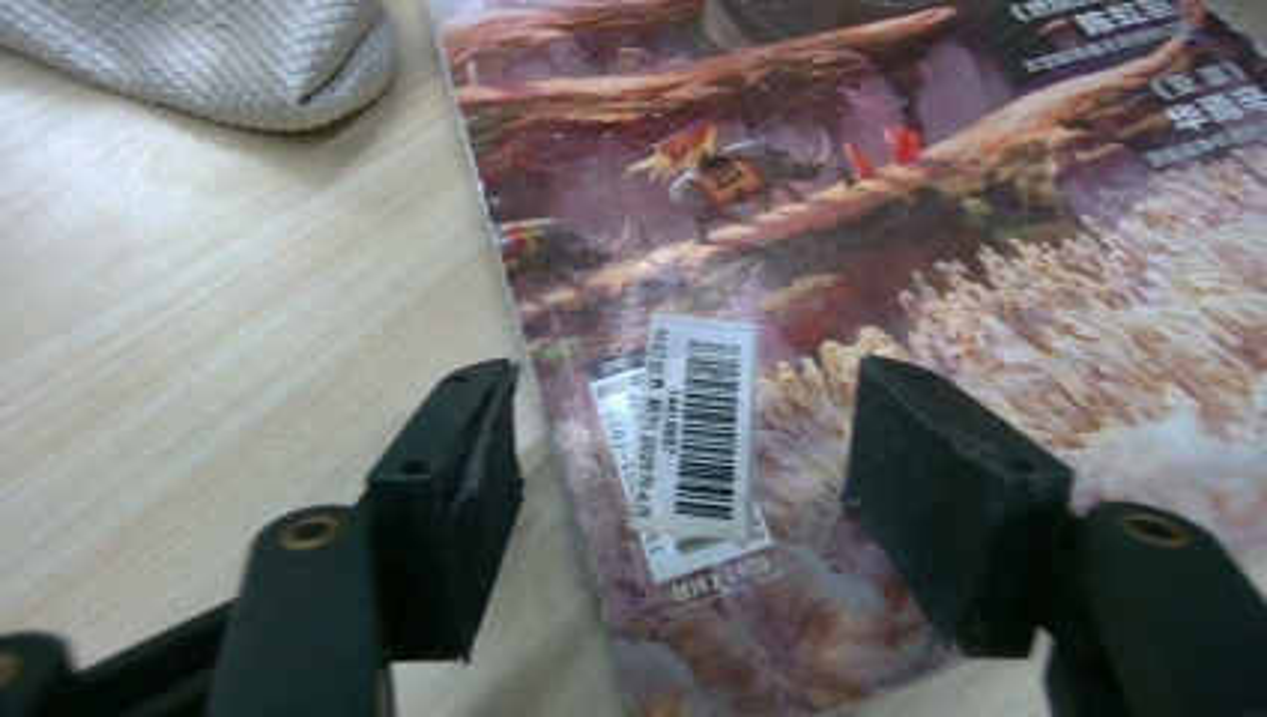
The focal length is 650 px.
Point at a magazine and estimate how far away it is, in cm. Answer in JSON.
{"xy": [808, 186], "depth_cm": 13.5}
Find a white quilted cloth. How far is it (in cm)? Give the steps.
Location: (258, 64)
Edges: (58, 65), (392, 65)
Size in pixels = 392 - 58 = 334 px
Physical size: about 8.0 cm
Depth = focal length * physical size / size in pixels = 650 * 8.0 / 334 = 15.6 cm
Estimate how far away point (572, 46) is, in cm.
15.1
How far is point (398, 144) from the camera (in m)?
0.14
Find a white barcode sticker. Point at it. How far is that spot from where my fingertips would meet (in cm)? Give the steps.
Where the fingertips would meet: pixel (688, 402), depth: about 11.4 cm
White barcode sticker: pixel (697, 392), depth: about 11.4 cm
Forward = object depth - fingertip depth = 11.4 - 11.4 = 0.0 cm
Right of the fingertips: about 0.2 cm
Down from the fingertips: about -0.2 cm
Straight-line distance = sqrt(forward^2 + right^2 + down^2) = sqrt(0.0^2 + 0.2^2 + (-0.2)^2) = 0.3 cm
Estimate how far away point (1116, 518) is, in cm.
6.2
